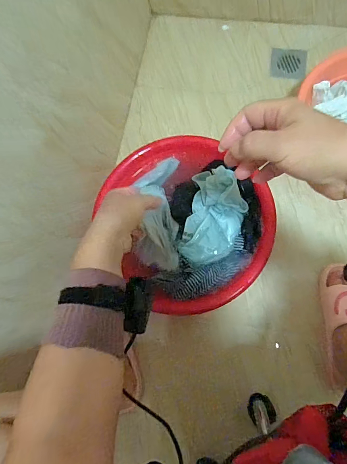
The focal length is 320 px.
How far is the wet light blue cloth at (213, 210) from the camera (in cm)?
65.0
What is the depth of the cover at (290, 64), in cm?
90.3
